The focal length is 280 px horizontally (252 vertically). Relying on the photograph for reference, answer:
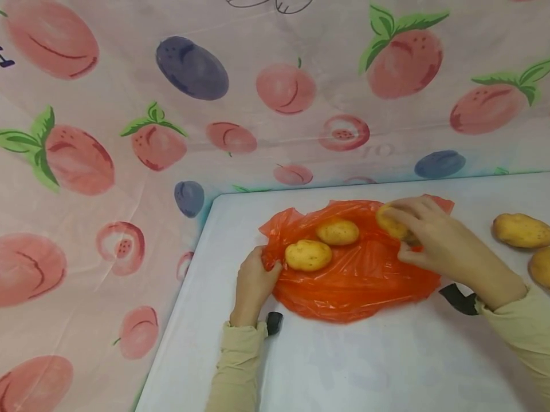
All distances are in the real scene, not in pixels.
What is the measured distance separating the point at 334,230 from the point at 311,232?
0.048m

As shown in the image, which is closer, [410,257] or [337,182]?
[410,257]

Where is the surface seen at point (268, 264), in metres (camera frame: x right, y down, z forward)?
(-0.011, 0.126, 0.540)

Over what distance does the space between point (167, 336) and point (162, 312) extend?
1.96 inches

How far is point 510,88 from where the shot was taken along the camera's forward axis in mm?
389

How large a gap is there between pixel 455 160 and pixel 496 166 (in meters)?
0.098

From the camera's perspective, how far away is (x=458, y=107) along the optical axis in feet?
1.420

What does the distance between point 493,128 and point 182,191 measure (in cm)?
65.4

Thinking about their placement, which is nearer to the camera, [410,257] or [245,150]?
[410,257]

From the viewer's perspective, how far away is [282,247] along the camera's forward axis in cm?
54.6

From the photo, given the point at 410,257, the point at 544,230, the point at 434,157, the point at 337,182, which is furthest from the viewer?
the point at 337,182

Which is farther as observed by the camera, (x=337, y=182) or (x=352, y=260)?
(x=337, y=182)

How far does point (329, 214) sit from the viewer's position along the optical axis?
52.3 cm

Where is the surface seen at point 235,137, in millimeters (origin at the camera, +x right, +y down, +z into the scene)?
(-77, -152, 560)

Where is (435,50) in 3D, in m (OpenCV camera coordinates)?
(0.223, -0.241, 0.362)

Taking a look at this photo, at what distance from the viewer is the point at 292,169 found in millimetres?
627

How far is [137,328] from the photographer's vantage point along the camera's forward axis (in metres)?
0.498

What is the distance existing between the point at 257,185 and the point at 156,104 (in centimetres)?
29.4

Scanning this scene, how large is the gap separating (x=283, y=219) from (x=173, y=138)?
292 millimetres

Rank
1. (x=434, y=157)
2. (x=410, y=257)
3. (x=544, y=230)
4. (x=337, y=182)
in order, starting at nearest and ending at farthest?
(x=410, y=257) → (x=544, y=230) → (x=434, y=157) → (x=337, y=182)

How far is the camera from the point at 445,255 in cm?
30.5

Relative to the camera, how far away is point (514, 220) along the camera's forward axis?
444 millimetres

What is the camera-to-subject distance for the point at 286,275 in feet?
1.761
